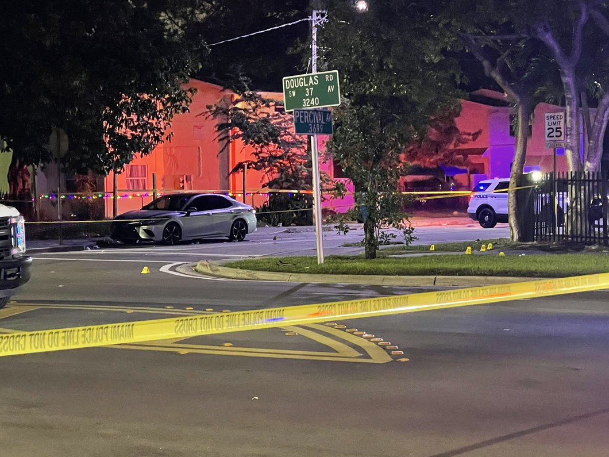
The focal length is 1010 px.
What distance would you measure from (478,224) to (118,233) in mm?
14217

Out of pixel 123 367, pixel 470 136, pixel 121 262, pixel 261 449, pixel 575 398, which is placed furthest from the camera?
pixel 470 136

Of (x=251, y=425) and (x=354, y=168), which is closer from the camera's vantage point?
(x=251, y=425)

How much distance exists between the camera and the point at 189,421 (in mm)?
6993

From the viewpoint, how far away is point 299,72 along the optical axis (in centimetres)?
4323

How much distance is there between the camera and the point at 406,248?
71.7 ft

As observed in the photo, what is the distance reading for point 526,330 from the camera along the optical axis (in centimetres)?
1072

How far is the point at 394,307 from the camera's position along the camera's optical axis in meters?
9.59

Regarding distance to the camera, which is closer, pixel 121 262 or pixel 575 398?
pixel 575 398

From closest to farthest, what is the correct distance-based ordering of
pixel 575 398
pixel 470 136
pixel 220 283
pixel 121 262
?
pixel 575 398
pixel 220 283
pixel 121 262
pixel 470 136

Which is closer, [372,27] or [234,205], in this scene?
[372,27]

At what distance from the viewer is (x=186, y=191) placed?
33743 mm

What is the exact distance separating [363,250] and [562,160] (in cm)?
3123

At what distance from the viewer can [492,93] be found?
51375mm

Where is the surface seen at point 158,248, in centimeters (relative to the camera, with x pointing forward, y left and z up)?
(2488, 358, -49)

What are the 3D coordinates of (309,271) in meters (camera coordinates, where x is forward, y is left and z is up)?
(16.88, -0.08, -0.72)

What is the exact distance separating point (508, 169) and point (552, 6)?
28636 millimetres

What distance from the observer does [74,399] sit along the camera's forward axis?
25.2 ft

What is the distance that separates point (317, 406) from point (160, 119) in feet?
81.4

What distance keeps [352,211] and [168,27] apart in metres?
26.3

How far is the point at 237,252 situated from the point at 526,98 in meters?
7.68

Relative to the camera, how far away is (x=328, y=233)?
30466 mm

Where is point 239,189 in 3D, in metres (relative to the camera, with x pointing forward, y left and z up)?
(37.20, 2.40, 1.44)
